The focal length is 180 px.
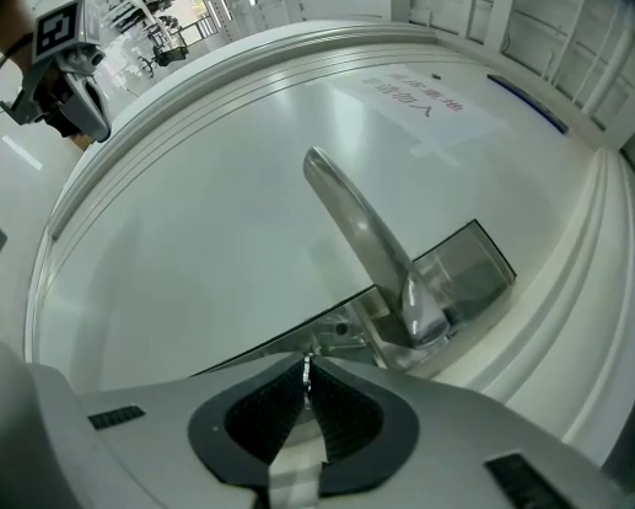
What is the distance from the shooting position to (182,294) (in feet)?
0.560

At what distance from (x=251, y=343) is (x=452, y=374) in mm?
161

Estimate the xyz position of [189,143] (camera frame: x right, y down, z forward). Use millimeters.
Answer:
(-255, -227, 299)

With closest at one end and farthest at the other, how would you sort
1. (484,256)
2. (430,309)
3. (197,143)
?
(430,309) < (484,256) < (197,143)

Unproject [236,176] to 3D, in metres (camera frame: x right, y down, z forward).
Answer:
(-0.107, -0.105, 0.227)

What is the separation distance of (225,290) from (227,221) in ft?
0.263

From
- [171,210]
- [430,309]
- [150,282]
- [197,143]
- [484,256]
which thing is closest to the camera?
[430,309]

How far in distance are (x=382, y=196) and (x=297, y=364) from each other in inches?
6.68

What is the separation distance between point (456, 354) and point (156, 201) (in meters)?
0.428

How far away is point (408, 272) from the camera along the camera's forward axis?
0.081 meters

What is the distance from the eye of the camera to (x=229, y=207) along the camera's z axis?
0.207 metres

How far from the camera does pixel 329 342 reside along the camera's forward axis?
13.3cm

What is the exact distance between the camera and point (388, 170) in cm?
19.5

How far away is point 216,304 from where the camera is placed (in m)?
0.161

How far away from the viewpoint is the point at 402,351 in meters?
0.119

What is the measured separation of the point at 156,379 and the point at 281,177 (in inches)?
10.67

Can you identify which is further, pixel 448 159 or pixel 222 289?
pixel 448 159

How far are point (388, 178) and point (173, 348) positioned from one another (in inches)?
11.46

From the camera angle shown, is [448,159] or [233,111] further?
[233,111]

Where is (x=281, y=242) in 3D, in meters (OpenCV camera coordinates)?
(-0.034, -0.011, 0.177)

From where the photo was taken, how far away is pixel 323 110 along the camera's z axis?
0.265 m

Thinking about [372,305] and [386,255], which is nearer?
[386,255]

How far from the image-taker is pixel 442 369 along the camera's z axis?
0.351ft
